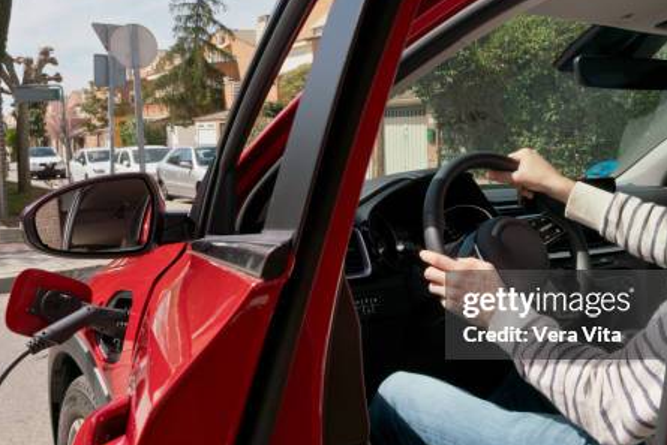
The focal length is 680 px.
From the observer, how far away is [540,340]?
1285 millimetres

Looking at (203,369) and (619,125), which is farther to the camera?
(619,125)

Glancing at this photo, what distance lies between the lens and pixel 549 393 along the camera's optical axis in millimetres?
1259

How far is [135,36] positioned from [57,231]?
690 cm

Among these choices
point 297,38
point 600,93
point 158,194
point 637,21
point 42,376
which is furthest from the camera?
point 42,376

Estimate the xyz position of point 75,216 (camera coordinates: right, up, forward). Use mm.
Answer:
(-603, 14, 1632)

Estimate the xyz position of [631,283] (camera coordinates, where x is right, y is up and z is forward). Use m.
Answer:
(0.89, -0.18, 2.01)

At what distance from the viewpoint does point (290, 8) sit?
127cm

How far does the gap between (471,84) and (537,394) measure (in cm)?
94

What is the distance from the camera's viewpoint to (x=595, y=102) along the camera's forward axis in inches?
107

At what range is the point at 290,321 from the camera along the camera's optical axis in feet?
3.45

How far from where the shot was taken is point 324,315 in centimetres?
108

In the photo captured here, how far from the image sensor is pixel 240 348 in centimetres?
106

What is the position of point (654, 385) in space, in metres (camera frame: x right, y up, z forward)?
(0.51, -0.26, 1.06)

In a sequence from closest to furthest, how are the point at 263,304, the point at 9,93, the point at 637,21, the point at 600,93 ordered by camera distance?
the point at 263,304, the point at 637,21, the point at 600,93, the point at 9,93

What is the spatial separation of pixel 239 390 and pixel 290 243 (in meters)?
0.24

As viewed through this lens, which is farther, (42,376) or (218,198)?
(42,376)

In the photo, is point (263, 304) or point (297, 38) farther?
point (297, 38)

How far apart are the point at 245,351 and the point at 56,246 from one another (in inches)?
31.1

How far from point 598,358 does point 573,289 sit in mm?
769

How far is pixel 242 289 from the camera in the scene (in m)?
1.08

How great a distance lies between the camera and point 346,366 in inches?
48.4

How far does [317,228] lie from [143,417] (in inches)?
16.8
